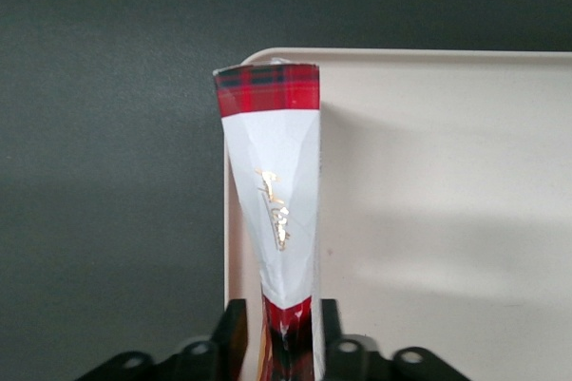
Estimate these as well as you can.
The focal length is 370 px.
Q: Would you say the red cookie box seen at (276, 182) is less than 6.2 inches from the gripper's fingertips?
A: yes
